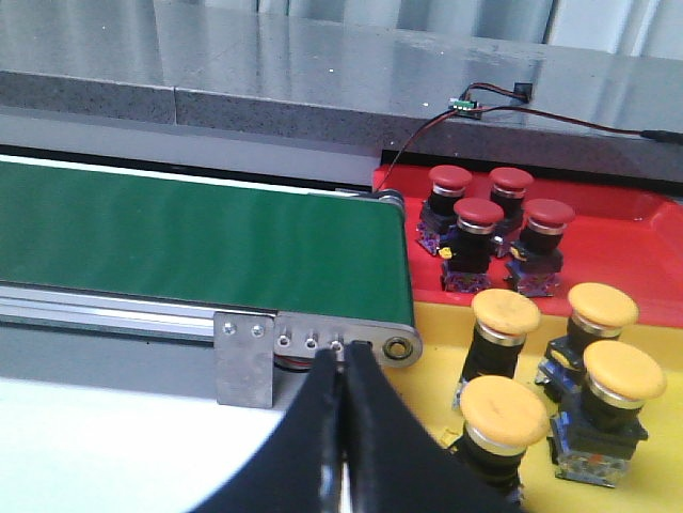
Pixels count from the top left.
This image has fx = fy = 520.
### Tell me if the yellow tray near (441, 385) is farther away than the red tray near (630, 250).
No

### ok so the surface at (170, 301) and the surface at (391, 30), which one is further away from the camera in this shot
It's the surface at (391, 30).

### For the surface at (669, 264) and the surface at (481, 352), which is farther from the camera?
My answer is the surface at (669, 264).

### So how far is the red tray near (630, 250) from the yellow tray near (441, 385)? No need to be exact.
It comes to 302mm.

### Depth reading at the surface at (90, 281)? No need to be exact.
Its depth is about 294mm.

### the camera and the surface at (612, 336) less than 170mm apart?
No

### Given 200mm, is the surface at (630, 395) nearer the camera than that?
No

